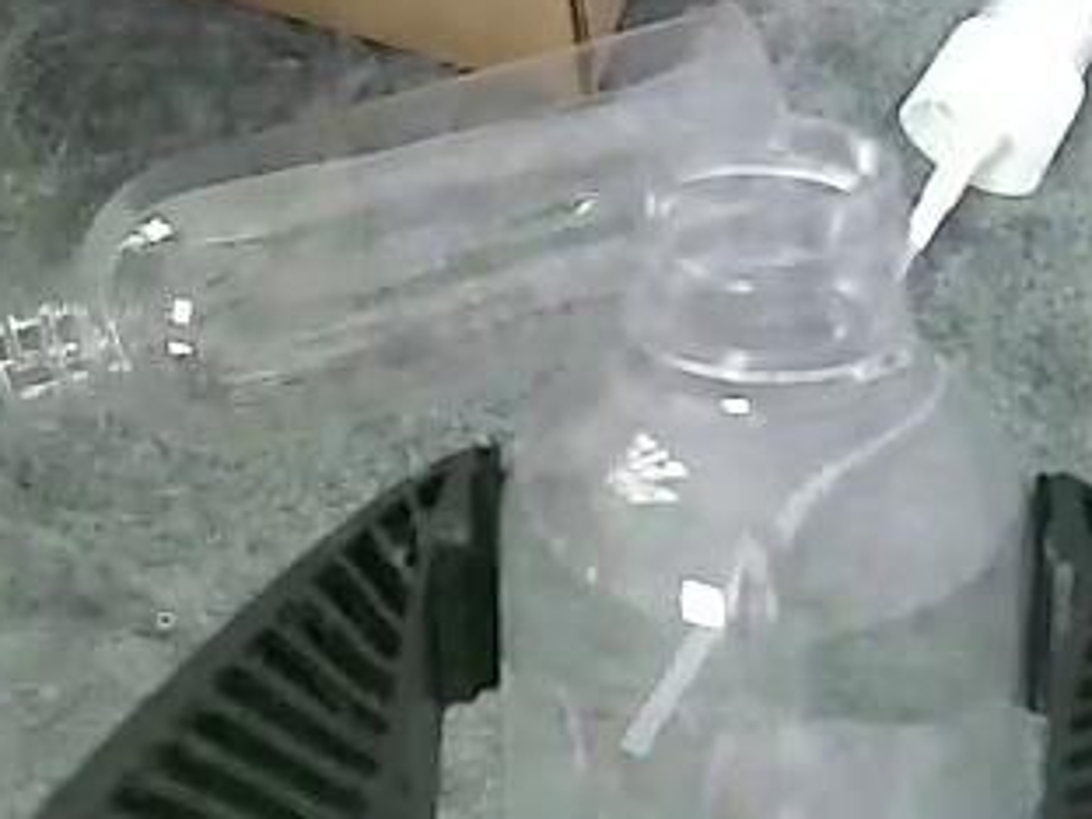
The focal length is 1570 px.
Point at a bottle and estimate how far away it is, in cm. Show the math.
Pixel: (761, 537)
Opposite edges: (502, 610), (1020, 610)
Apparent span = 1020 - 502 = 518 px
Real span: about 4.2 cm
Depth = focal length * real span / apparent span = 1570 * 4.2 / 518 = 12.7 cm
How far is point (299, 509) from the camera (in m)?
0.233
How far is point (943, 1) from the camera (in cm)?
26.0
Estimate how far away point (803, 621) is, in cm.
12.4
